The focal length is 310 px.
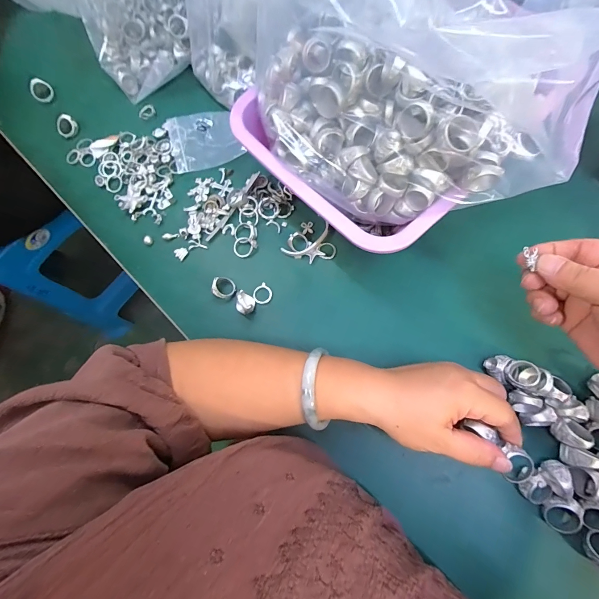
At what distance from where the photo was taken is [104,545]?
0.14 metres

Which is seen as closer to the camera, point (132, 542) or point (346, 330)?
point (132, 542)

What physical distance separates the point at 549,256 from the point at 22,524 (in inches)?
13.22

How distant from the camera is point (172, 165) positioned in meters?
0.39

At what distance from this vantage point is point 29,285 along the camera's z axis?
0.75 metres

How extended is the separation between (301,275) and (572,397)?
0.911 ft

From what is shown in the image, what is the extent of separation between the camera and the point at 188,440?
23.1 centimetres

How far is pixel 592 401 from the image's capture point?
27.8 cm

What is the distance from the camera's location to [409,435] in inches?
9.20

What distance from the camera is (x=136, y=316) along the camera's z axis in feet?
3.41

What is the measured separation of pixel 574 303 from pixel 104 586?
1.090 feet

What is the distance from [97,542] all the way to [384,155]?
0.980 ft

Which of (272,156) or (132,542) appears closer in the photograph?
(132,542)

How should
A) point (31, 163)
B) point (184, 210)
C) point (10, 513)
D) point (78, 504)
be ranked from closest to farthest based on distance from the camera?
point (10, 513), point (78, 504), point (184, 210), point (31, 163)

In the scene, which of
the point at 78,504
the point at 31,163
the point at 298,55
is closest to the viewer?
the point at 78,504

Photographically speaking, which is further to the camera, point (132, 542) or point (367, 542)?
point (367, 542)

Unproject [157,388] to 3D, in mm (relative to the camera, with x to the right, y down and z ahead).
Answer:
(-105, 66, 232)

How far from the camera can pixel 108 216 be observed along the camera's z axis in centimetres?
37.8

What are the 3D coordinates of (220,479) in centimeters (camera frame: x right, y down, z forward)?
(-4.8, 11.0, 19.1)

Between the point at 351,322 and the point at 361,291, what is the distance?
0.115ft

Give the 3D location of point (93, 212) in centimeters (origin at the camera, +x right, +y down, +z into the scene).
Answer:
(-25.5, -10.7, 38.7)

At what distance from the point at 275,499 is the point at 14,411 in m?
0.18

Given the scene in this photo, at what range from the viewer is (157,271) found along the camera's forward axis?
1.162 feet
